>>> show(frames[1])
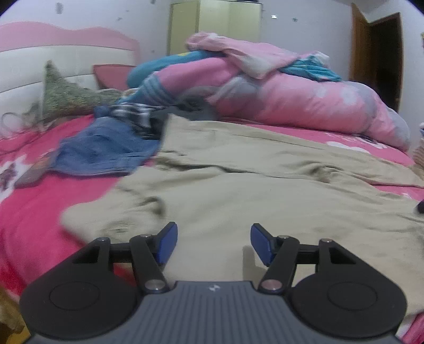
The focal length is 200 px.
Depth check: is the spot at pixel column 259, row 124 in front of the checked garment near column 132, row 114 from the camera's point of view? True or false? False.
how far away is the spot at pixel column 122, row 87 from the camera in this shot 1063 mm.
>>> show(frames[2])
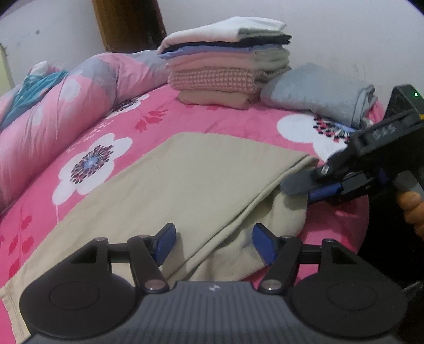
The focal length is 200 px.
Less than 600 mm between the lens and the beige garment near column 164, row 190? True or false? True.
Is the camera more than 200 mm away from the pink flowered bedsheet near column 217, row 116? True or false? True.
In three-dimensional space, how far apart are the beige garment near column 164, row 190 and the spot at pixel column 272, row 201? 125 mm.
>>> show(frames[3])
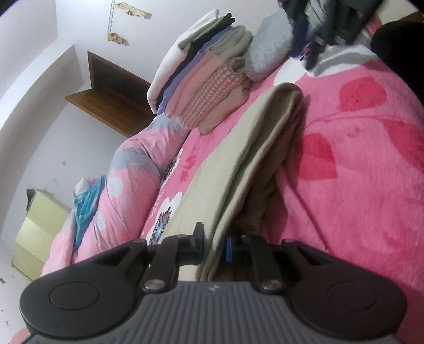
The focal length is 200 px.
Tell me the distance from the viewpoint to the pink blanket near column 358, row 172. 96 mm.
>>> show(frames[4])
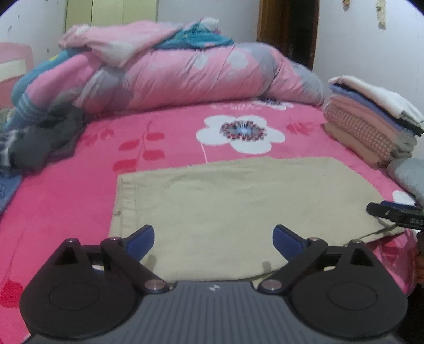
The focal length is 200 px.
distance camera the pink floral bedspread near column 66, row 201 255 mm.
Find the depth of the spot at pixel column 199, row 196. 254 mm.
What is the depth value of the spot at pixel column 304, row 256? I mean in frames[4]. 78 mm.
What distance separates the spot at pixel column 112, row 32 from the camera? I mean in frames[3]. 1308 mm.
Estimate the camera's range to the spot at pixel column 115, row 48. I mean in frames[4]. 444 mm.
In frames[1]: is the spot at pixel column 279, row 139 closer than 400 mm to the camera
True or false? False.
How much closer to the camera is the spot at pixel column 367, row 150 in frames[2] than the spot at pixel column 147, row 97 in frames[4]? 469 mm.
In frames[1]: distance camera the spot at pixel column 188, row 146 395 mm.
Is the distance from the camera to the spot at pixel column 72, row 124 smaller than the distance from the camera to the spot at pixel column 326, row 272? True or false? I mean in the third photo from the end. False.
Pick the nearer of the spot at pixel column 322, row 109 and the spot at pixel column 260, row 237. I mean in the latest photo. The spot at pixel column 260, row 237.
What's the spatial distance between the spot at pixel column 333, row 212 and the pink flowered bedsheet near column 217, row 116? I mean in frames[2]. 335 mm.
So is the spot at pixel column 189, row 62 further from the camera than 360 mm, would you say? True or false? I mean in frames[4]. True.
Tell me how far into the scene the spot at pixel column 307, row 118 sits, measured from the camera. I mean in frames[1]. 670 mm.
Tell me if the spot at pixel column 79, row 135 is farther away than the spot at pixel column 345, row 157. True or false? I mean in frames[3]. True.
